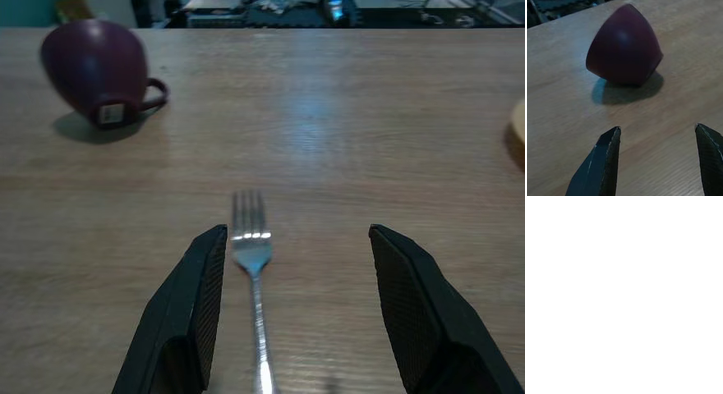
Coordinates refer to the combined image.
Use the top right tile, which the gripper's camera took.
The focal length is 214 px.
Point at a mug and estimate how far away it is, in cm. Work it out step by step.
Pixel: (623, 46)
Edges: (598, 30), (656, 67)
Apparent size = √((656 − 598)² + (67 − 30)²) = 69 px
Actual size ≈ 7.3 cm
Depth = focal length × actual size ÷ apparent size = 214 × 7.3 ÷ 69 = 22.6 cm
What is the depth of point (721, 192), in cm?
7.2
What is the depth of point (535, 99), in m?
0.26
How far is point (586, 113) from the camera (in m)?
0.23
